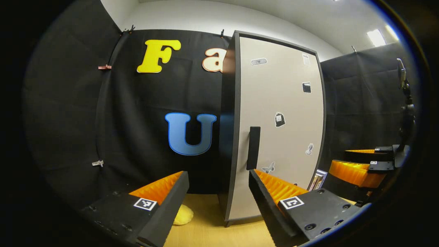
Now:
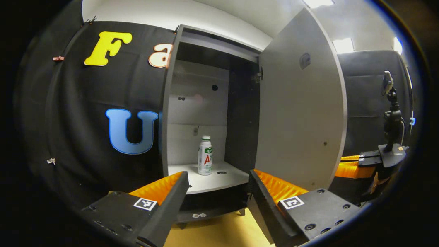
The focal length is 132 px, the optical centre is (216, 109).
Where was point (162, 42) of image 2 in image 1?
[212, 47]
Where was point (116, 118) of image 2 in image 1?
[175, 121]
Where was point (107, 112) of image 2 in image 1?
[167, 116]
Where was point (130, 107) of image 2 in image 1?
[189, 111]
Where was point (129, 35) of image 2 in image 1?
[177, 41]
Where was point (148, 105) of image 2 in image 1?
[208, 108]
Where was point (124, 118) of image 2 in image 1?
[184, 121]
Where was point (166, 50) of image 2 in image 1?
[218, 55]
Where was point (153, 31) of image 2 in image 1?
[200, 37]
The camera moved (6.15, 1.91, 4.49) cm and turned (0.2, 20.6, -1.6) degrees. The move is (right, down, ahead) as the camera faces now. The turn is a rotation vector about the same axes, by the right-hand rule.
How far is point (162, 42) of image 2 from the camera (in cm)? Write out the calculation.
In image 1: (212, 47)
Lens distortion: too large to triangulate
Depth by eye ~ 78.7 cm
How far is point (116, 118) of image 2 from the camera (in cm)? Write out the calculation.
In image 1: (175, 121)
Lens distortion: too large to triangulate
Depth by eye ~ 60.5 cm
